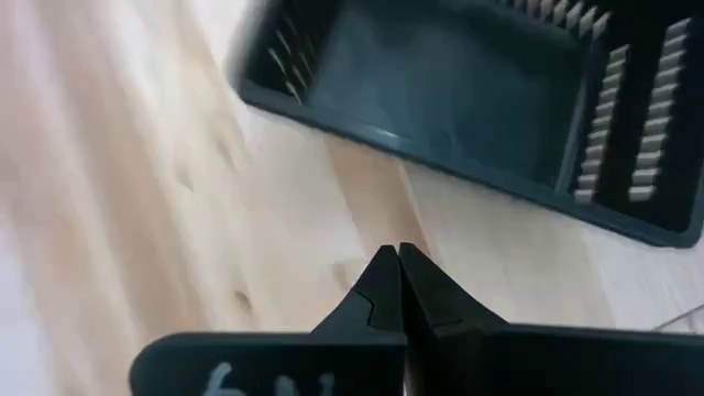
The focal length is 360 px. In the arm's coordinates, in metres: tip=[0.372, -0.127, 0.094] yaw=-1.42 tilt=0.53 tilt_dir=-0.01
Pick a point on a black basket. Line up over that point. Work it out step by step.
Black basket: pixel (534, 94)
Going straight down, the gripper lands at: (358, 261)
Gap right in the image ≈ 0.089 m
Gap up in the image ≈ 0.090 m
Image right, in the arm's axes = (cos(yaw), sin(yaw)) = (cos(-1.42), sin(-1.42)) = (0.150, -0.989)
Image up, in the arm's axes = (-sin(yaw), cos(yaw)) = (0.989, 0.150)
Move = gap right × image right + gap up × image up = 0.089 × (0.150, -0.989) + 0.090 × (0.989, 0.150) = (0.102, -0.075) m
New position = tip + move = (0.372, -0.127) + (0.102, -0.075) = (0.474, -0.202) m
Distance to move = √(0.102² + (-0.075)²) = 0.127 m
Lined up before moving (within 0.02 m)? 0.127 ≥ 0.02, so no
